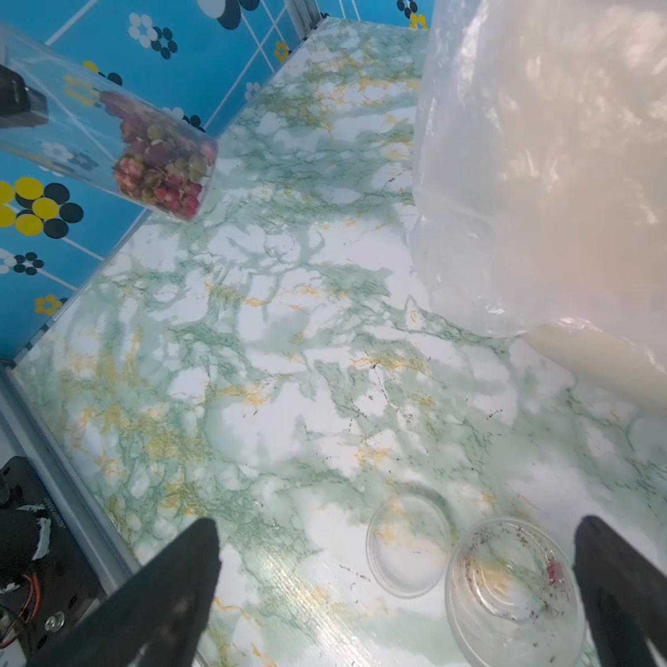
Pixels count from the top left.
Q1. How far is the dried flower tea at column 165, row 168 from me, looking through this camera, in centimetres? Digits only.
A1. 23.6

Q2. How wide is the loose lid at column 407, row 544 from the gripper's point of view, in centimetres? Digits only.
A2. 6.7

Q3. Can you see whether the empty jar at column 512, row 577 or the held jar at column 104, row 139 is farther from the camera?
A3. empty jar

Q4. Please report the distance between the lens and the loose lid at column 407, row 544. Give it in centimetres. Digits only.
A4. 29.4

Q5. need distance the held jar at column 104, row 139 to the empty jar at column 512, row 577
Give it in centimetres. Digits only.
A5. 37.7

